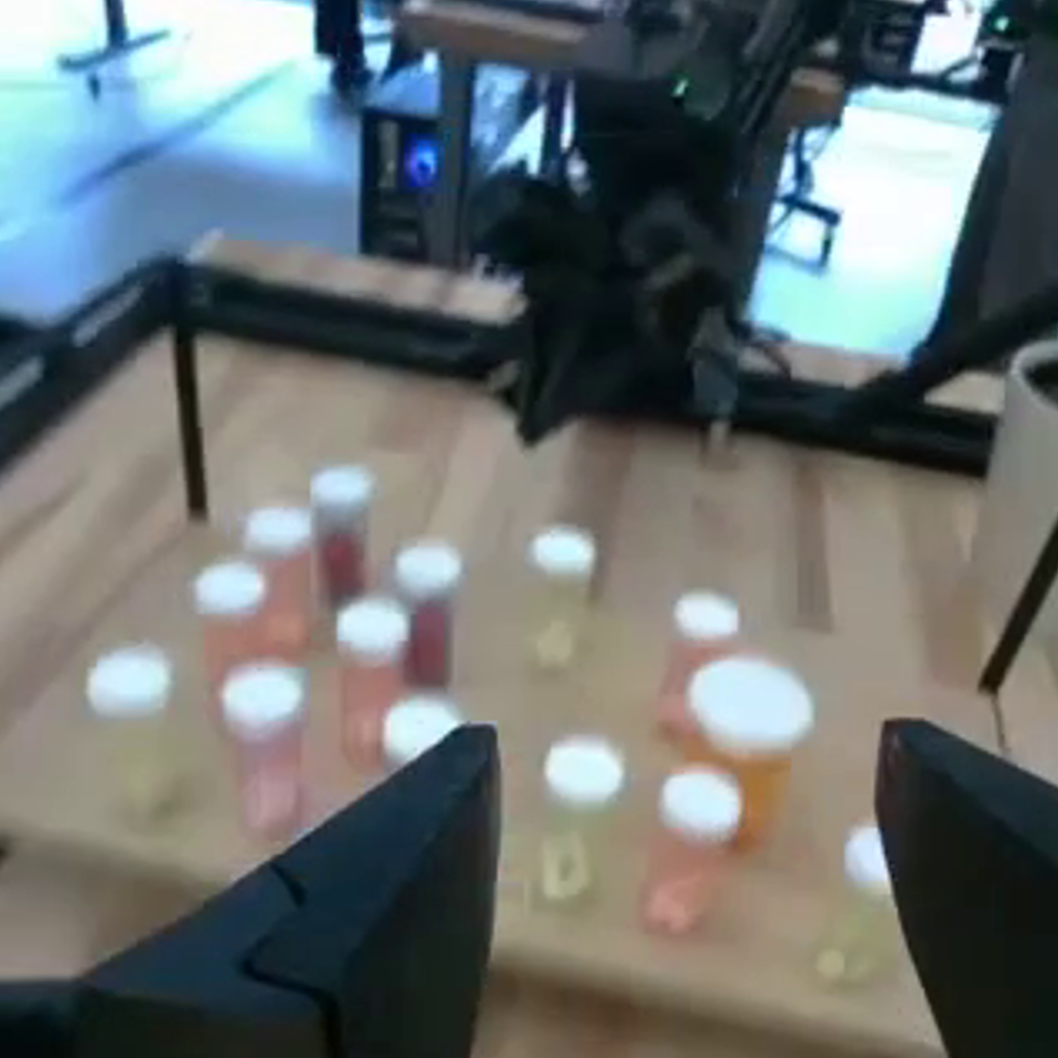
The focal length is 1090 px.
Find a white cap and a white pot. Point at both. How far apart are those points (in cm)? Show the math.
White cap: at (752, 705), depth: about 38.1 cm
White pot: at (1049, 438), depth: about 56.1 cm
Difference in the image plane: about 21.8 cm
Depth difference = 56.1 - 38.1 = 18.0 cm
Total distance = sqrt(difference in the image plane^2 + depth difference^2) = sqrt(21.8^2 + 18.0^2) = 28.3 cm
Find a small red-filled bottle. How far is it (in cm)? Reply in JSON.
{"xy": [372, 619], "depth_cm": 39.7}
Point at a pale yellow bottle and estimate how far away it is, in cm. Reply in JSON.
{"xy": [856, 952], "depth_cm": 38.1}
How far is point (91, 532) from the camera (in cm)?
57.7
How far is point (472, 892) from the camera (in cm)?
9.0
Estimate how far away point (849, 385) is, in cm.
85.1
